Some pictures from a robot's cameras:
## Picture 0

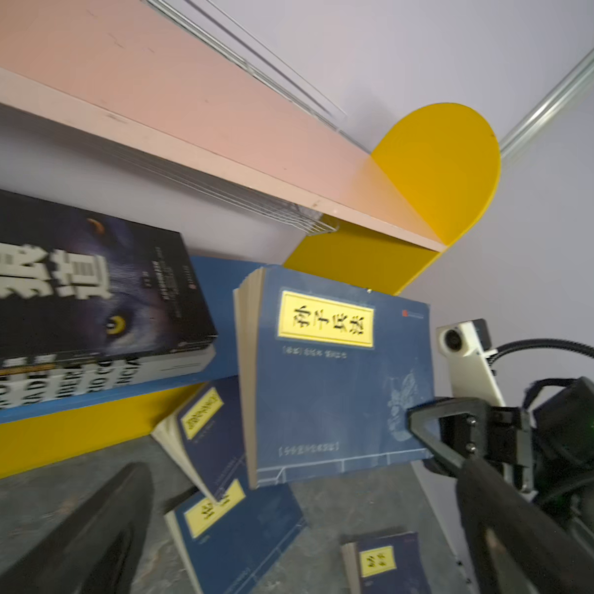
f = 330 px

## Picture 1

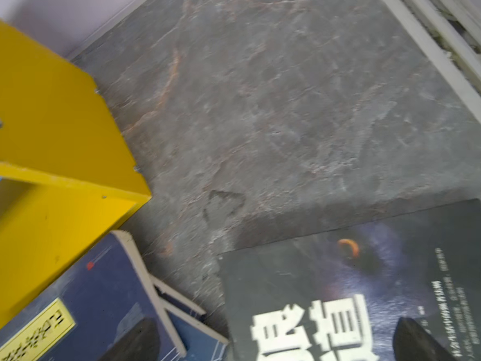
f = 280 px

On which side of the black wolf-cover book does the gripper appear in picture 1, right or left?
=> left
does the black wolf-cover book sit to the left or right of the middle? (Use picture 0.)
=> left
